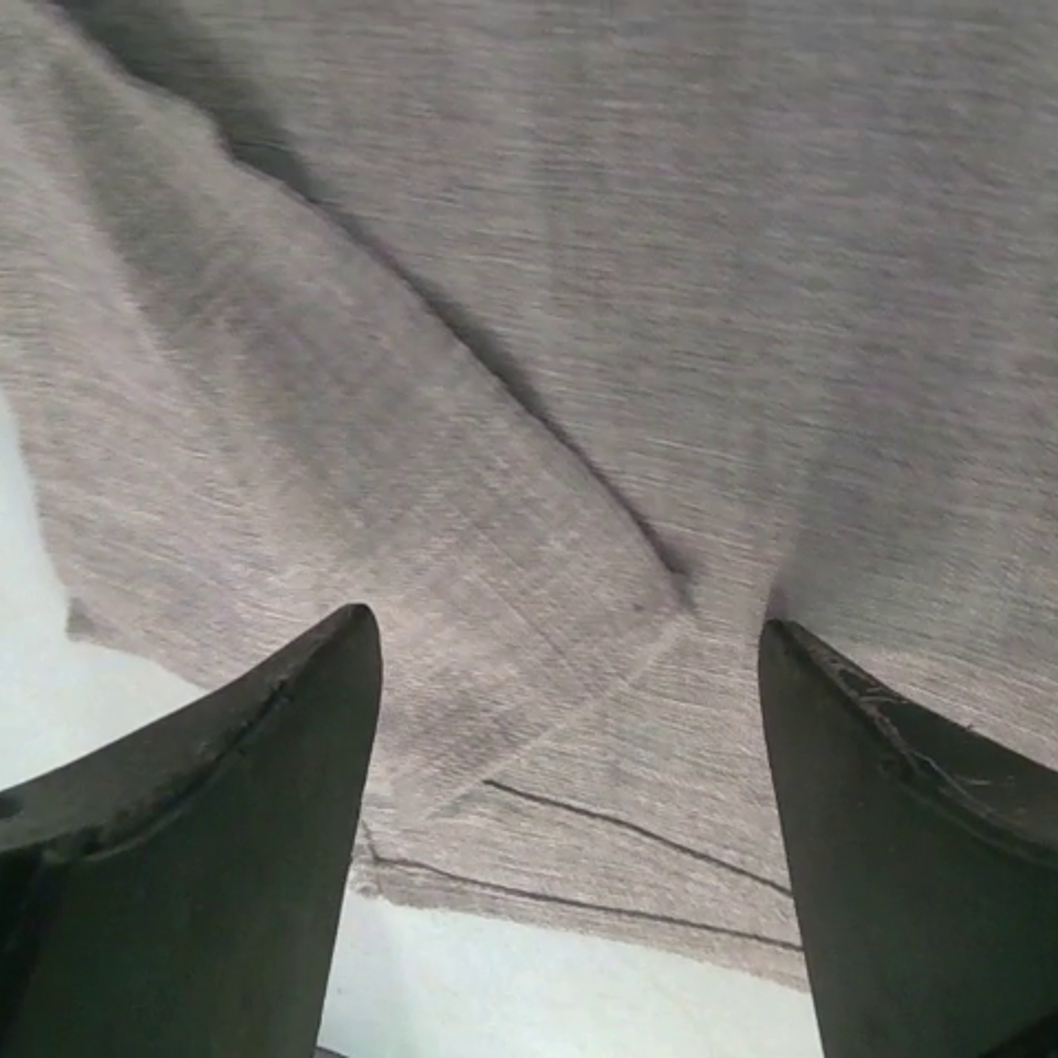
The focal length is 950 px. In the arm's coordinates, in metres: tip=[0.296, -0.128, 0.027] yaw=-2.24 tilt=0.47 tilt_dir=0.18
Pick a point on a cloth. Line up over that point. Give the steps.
Cloth: pixel (589, 329)
Going straight down, the gripper lands at: (597, 586)
Error right in the picture ≈ -0.003 m
Error up in the picture ≈ 0.045 m
Picture right, in the arm's axes = (cos(yaw), sin(yaw)) = (cos(-2.24), sin(-2.24)) = (-0.620, -0.784)
Picture up, in the arm's axes = (-sin(yaw), cos(yaw)) = (0.784, -0.620)
Move = error right × picture right + error up × picture up = -0.003 × (-0.620, -0.784) + 0.045 × (0.784, -0.620) = (0.037, -0.026) m
New position = tip + move = (0.296, -0.128) + (0.037, -0.026) = (0.333, -0.154) m
Length of the move = √(0.037² + (-0.026)²) = 0.045 m
Already lined up (within 0.02 m)? 0.045 ≥ 0.02, so no
